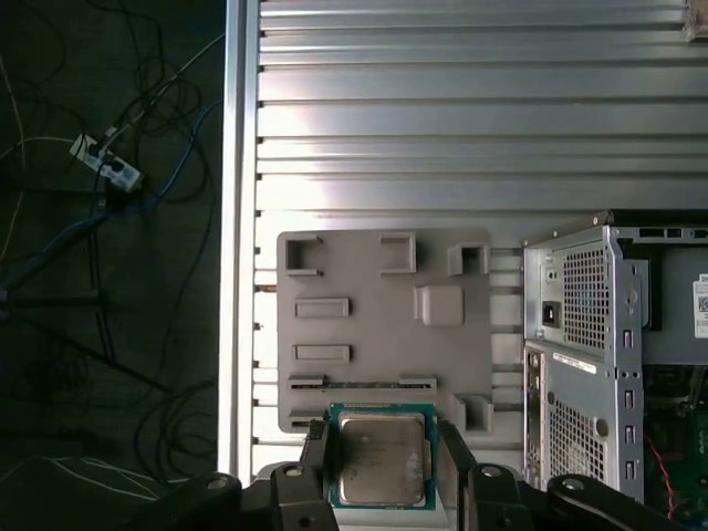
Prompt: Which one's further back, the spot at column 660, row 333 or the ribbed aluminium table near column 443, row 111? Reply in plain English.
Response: In terms of distance to the camera, between the spot at column 660, row 333 and the ribbed aluminium table near column 443, row 111 the larger belongs to the ribbed aluminium table near column 443, row 111.

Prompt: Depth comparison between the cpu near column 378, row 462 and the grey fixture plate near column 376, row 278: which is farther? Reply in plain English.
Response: Out of the cpu near column 378, row 462 and the grey fixture plate near column 376, row 278, the one further from the camera is the grey fixture plate.

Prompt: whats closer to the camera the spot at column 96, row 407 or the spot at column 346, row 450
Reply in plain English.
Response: Of the spot at column 96, row 407 and the spot at column 346, row 450, the one in front from the camera's view is the spot at column 346, row 450.

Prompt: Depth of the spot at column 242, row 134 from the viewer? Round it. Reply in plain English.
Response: Looking through the camera, the spot at column 242, row 134 is about 48 centimetres away.

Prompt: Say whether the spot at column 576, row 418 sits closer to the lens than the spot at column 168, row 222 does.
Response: yes

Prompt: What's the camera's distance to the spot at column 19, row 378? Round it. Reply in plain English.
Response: Seen from the camera, the spot at column 19, row 378 lies at a depth of 133 centimetres.

